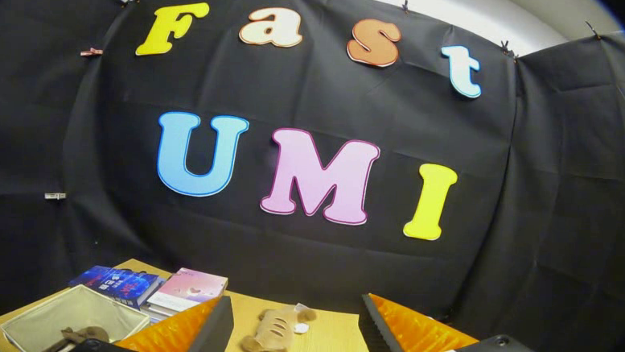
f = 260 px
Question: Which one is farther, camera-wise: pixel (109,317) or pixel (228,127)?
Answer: pixel (228,127)

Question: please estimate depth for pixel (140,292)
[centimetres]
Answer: 50.8

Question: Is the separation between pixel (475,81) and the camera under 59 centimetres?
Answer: no

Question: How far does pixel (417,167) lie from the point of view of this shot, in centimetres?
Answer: 82.3

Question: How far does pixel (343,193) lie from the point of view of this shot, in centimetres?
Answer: 82.1

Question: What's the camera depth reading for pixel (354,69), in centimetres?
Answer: 83.3

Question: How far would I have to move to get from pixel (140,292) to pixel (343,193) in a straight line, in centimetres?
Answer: 68.2

